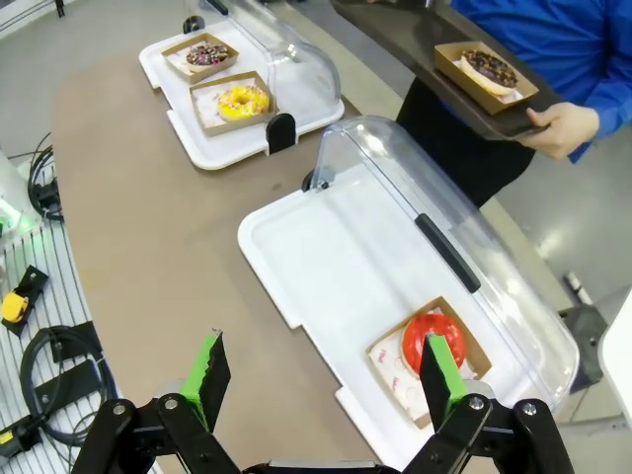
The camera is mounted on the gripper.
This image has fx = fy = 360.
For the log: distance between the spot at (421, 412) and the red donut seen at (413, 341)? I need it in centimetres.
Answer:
Close to 10.1 cm.
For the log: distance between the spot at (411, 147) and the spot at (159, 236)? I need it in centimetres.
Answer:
Close to 38.8 cm.
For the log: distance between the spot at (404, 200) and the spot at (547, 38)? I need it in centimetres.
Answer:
Close to 42.2 cm.
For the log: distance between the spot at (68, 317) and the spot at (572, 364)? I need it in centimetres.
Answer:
Close to 81.8 cm.
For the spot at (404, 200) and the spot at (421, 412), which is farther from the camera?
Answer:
Looks like the spot at (421, 412).
